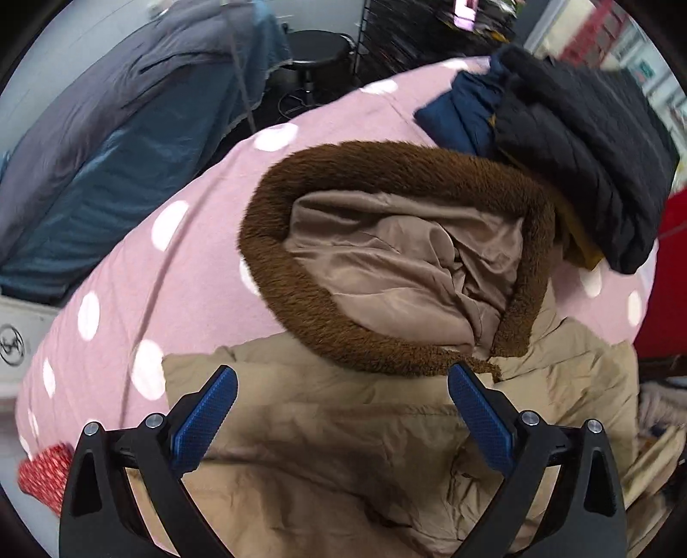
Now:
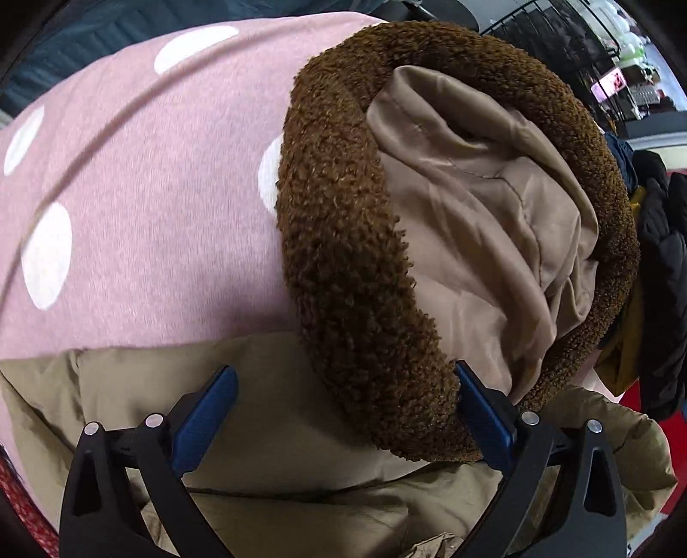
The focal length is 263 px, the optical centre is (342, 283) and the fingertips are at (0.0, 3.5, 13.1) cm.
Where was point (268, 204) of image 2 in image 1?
[254, 292]
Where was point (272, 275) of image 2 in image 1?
[271, 324]
